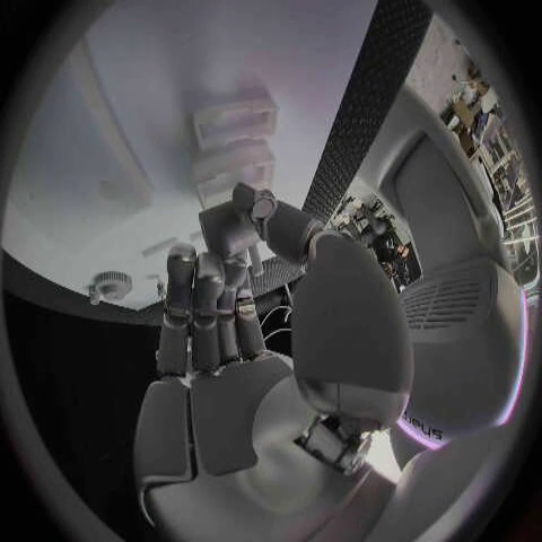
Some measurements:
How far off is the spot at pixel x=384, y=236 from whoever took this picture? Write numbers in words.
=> One hundred eighty-four centimetres
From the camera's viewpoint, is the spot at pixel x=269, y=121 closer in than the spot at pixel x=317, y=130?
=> Yes
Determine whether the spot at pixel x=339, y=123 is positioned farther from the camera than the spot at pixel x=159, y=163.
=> Yes
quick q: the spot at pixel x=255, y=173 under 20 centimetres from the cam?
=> Yes
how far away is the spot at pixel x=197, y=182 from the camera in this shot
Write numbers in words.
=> Twelve centimetres
